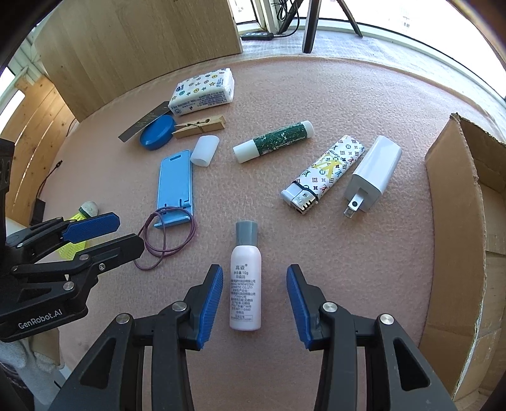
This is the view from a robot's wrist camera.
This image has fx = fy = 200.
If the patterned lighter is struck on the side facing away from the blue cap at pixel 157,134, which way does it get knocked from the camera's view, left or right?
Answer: left
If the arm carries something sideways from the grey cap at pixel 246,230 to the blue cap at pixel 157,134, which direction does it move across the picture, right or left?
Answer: left
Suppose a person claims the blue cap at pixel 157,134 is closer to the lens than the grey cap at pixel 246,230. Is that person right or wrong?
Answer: wrong
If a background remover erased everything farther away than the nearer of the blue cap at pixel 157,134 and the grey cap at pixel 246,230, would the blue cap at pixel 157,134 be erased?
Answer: yes
